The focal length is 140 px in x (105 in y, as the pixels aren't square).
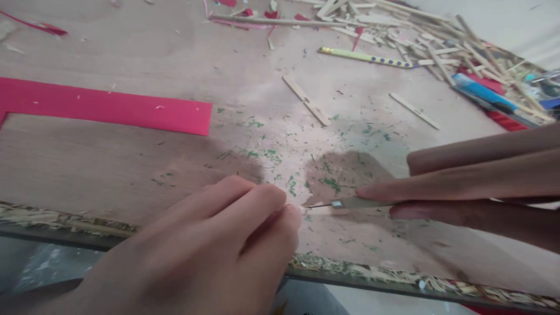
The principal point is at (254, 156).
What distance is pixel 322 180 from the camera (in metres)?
0.139

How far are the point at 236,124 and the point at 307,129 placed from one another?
7.5 centimetres

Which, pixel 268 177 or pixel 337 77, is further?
pixel 337 77

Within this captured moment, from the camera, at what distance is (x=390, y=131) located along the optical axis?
0.174 metres

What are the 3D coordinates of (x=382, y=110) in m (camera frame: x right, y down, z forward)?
(0.163, -0.078, 0.181)

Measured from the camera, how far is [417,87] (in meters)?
0.207

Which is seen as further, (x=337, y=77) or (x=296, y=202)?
(x=337, y=77)

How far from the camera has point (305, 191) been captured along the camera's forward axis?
0.133 m

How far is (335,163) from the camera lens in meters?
0.147

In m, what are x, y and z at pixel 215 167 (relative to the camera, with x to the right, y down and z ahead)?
(-0.034, 0.014, 0.123)

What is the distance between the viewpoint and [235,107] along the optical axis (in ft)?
0.467

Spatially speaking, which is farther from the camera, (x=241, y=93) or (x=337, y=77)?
(x=337, y=77)

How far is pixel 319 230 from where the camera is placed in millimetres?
126

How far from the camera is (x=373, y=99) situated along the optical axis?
0.599ft

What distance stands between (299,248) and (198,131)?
0.523 feet

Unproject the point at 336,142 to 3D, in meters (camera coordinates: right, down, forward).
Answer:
(0.089, -0.020, 0.154)

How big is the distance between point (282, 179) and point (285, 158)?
0.026 meters

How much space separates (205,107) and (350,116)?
0.164 metres

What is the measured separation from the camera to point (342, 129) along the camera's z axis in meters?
0.161

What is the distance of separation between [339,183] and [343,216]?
0.132 ft

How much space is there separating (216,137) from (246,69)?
11.2 cm
